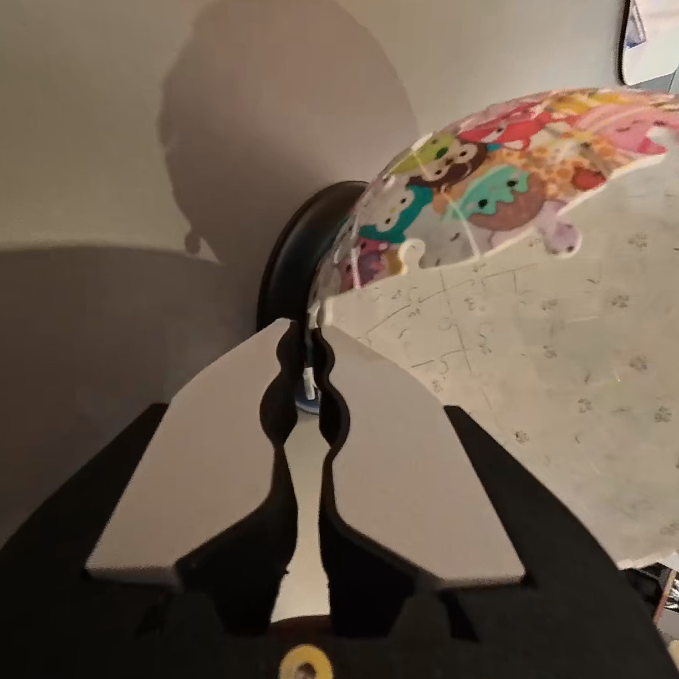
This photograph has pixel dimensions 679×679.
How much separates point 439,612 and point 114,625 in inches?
1.64

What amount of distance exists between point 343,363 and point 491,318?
0.049 m

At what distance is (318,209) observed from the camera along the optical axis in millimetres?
149

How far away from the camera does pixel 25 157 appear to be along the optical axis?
9.1 cm

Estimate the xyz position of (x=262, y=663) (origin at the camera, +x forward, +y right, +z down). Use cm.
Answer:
(4.7, -0.9, 3.6)

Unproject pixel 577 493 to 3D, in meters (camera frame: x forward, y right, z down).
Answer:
(0.141, 0.074, 0.048)

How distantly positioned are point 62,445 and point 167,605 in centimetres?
7.2

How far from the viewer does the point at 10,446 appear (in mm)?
99

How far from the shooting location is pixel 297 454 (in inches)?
7.02

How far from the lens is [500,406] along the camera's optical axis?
169mm

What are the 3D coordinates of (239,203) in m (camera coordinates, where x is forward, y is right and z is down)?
(0.132, -0.030, -0.039)

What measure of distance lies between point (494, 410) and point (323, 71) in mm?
129

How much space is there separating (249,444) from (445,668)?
0.047 m

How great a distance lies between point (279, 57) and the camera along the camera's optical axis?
5.17 inches

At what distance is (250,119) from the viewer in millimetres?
129

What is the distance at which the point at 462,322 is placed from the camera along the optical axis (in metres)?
0.123

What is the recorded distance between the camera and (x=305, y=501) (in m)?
0.190
